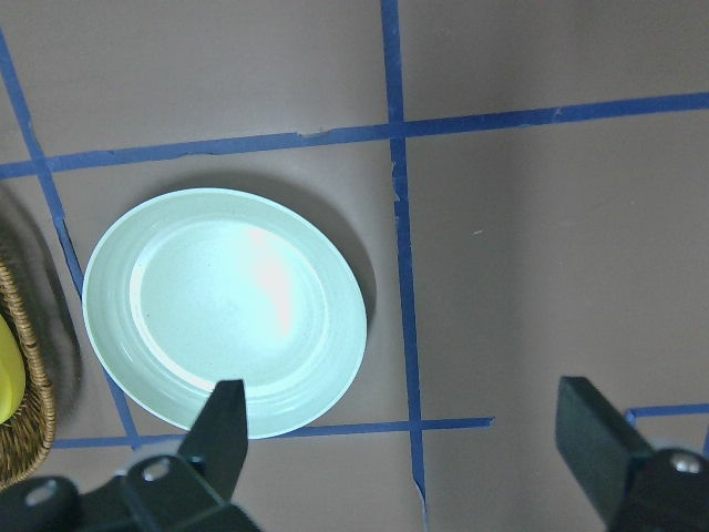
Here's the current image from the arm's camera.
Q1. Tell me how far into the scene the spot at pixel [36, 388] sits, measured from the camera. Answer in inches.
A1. ~15.6in

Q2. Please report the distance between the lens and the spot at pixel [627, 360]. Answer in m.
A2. ~0.388m

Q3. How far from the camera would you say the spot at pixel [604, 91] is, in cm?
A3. ~31.3cm

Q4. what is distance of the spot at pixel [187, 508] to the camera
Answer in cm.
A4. ~8.4cm

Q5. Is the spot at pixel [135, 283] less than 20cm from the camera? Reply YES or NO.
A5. NO

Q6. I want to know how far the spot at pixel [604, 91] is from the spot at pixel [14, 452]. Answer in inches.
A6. ~20.0in

